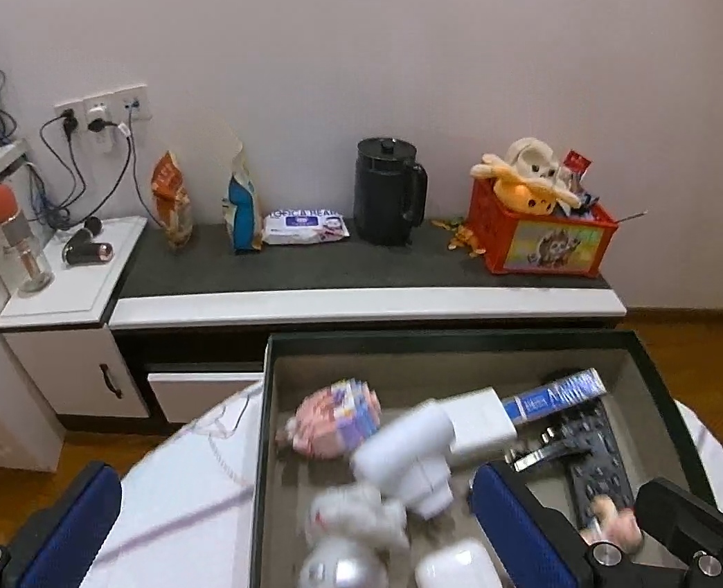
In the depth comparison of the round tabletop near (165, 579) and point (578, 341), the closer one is the round tabletop near (165, 579).
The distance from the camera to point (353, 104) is 36.1 in.
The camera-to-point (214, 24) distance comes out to 29.5 in.
